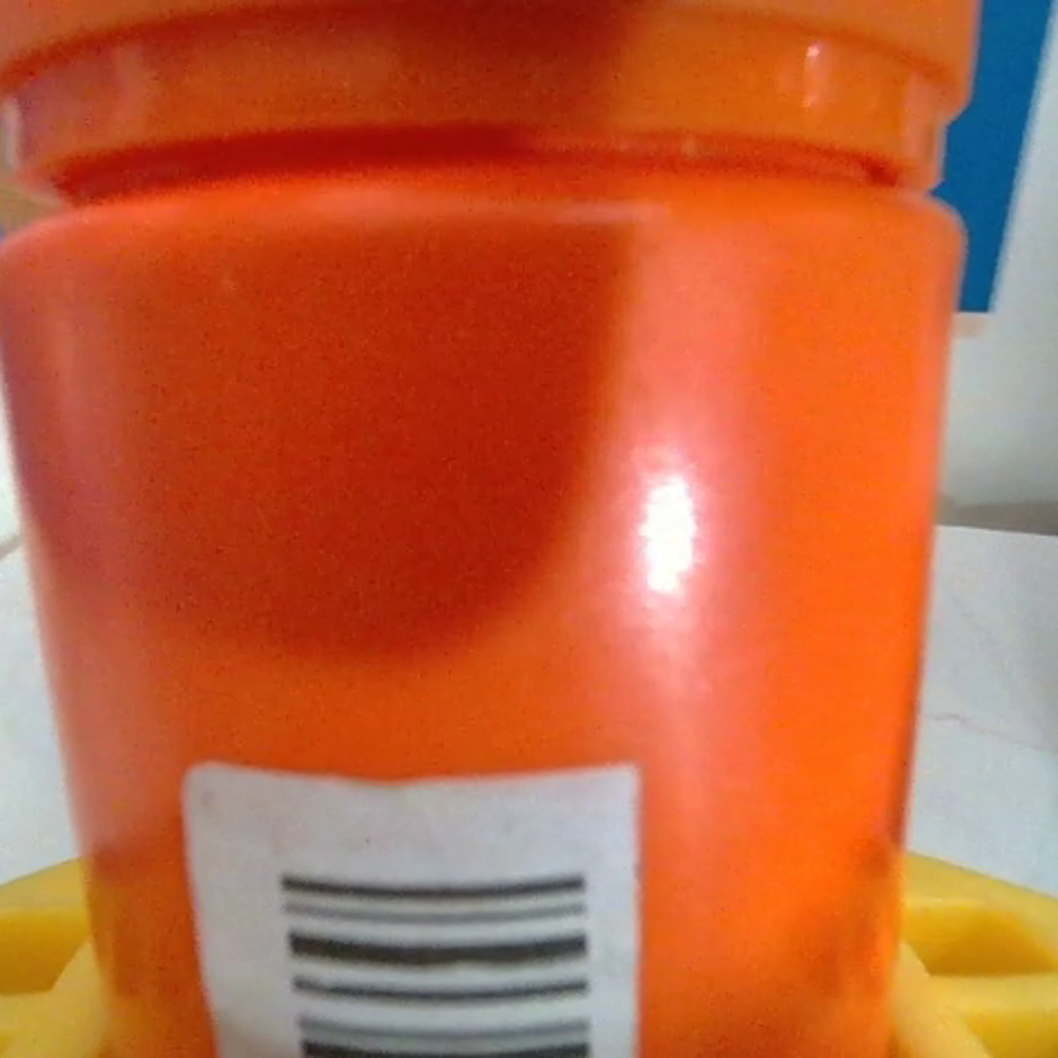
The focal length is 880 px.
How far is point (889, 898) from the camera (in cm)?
5.7
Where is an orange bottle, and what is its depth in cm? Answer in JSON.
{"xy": [467, 514], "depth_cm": 4.4}
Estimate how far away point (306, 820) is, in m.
0.047
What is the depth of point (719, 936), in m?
0.050
